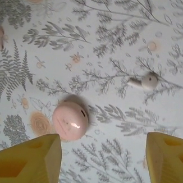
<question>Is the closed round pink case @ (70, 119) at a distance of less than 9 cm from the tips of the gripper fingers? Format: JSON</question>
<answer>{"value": false}</answer>
